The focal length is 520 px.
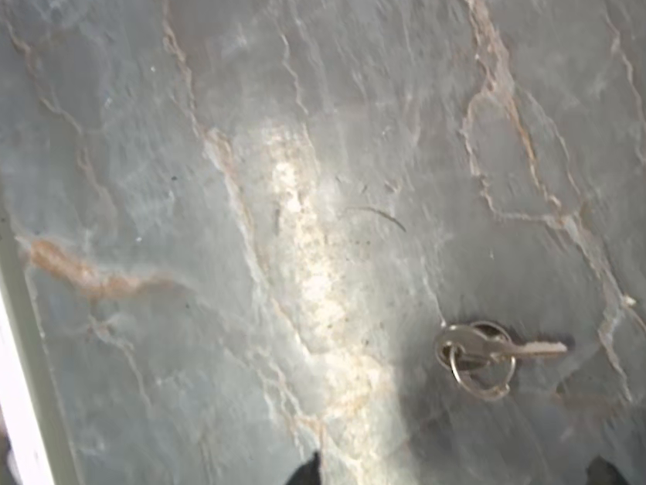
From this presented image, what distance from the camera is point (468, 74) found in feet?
0.383

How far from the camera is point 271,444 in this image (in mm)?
142

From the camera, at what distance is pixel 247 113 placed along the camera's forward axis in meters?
0.136

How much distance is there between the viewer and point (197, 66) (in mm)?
140

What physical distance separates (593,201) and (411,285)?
0.156 ft

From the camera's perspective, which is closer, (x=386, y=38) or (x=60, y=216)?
(x=386, y=38)

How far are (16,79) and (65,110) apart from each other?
1.5 cm

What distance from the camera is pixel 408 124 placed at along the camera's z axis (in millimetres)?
123

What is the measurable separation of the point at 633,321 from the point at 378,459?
0.070 metres

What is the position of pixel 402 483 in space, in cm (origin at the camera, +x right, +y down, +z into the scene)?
(2.1, 5.5, 13.2)

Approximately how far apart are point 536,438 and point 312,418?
0.055 metres

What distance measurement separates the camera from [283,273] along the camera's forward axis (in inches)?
5.40

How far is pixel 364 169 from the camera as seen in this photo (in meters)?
0.128

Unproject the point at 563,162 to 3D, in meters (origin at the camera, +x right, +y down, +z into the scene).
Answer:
(0.056, -0.017, 0.111)

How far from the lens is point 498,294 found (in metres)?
0.120

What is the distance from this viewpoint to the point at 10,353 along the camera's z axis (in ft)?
0.540

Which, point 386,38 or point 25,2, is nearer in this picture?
point 386,38

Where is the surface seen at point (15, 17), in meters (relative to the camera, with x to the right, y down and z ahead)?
(-0.076, -0.055, 0.155)

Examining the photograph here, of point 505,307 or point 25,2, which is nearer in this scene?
point 505,307

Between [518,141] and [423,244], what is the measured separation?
0.106 feet
